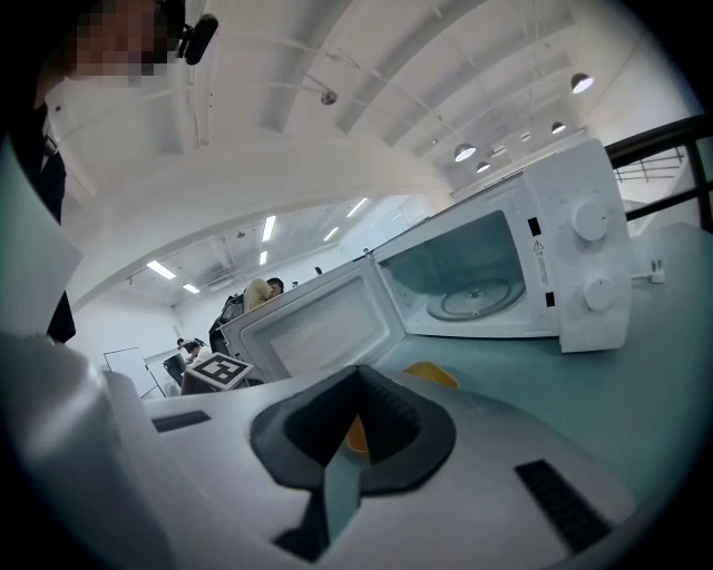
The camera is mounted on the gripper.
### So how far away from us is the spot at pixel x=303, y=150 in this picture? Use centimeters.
236.7 centimeters

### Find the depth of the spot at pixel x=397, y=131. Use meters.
3.322 meters

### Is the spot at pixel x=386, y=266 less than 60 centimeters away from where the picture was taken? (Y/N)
Y

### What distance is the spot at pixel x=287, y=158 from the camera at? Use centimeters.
219.1 centimeters

